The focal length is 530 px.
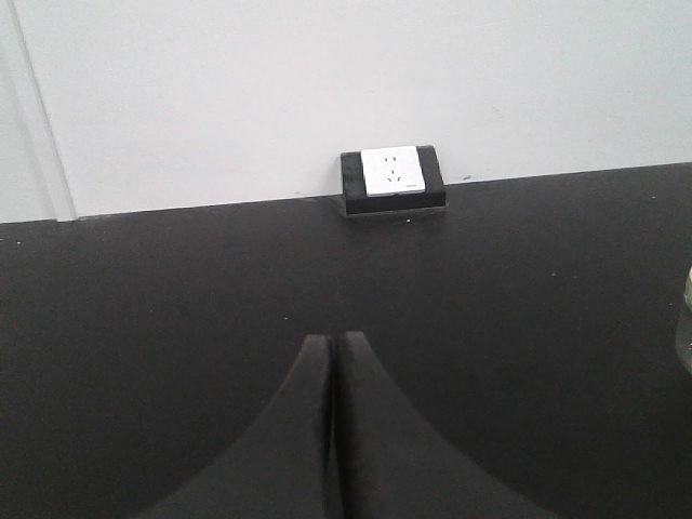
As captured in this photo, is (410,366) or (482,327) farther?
(482,327)

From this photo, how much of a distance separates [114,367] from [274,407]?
453mm

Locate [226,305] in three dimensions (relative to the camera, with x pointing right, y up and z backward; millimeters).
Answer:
(-114, -75, -571)

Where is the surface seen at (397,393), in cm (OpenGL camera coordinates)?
(1.1, -2.7, -9.0)

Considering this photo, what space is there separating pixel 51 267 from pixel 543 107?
72.6cm

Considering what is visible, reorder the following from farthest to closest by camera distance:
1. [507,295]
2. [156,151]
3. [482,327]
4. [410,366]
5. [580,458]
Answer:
[156,151], [507,295], [482,327], [410,366], [580,458]

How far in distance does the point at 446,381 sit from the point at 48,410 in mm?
324

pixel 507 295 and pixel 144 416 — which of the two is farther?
pixel 507 295

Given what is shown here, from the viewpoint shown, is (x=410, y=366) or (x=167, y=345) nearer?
(x=410, y=366)

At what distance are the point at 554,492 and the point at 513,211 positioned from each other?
460 millimetres

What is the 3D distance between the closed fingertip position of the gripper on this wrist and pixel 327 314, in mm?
425

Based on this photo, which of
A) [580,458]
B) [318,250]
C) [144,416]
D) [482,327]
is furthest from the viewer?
[318,250]

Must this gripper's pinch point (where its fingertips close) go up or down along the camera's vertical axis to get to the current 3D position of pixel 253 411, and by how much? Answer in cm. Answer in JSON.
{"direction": "down", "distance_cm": 10.9}

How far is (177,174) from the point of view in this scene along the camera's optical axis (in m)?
0.826

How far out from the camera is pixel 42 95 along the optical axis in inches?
29.70

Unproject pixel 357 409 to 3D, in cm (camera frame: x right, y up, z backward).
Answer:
(0.4, -2.8, -8.5)

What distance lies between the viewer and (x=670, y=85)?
0.814 m

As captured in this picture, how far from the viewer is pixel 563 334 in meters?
0.484

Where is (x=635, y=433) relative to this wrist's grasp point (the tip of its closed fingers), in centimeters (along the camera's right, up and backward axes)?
(21.1, -10.8, -25.6)

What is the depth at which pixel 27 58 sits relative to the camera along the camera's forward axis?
2.402 feet

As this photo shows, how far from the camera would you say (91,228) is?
2.594ft

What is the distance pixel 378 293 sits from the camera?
0.570 metres

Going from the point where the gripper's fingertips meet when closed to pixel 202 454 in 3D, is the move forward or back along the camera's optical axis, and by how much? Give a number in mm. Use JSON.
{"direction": "forward", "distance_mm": 268}

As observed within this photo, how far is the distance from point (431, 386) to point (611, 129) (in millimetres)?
609

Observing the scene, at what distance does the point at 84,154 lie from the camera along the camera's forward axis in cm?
79.8

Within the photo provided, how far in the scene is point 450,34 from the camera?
75.9 centimetres

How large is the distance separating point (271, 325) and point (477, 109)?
0.485 m
